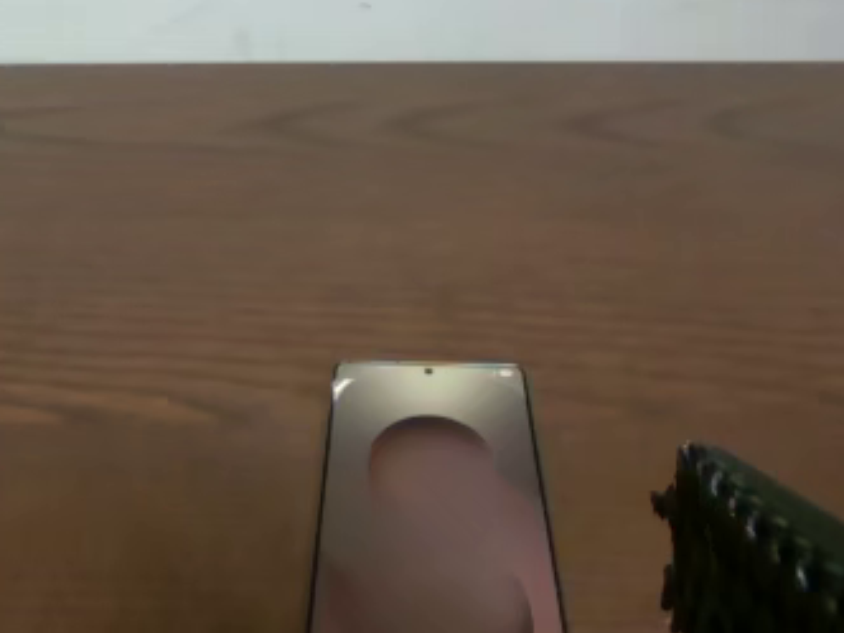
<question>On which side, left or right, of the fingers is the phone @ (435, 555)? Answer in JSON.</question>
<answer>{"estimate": "right"}</answer>
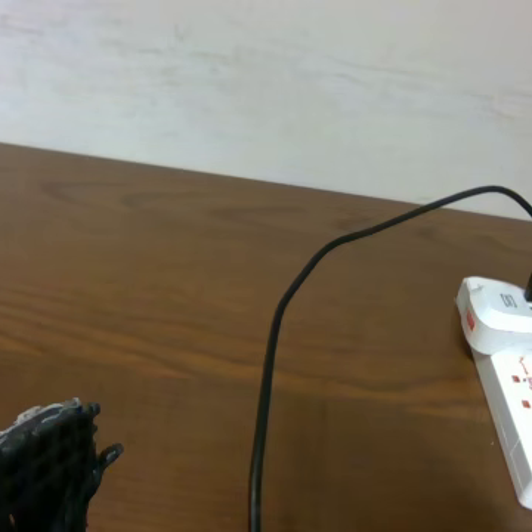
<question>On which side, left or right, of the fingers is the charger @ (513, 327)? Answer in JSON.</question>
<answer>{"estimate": "right"}</answer>
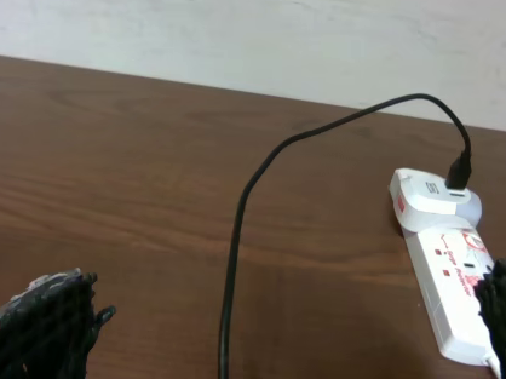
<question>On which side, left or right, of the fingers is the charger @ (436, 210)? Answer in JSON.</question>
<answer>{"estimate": "right"}</answer>
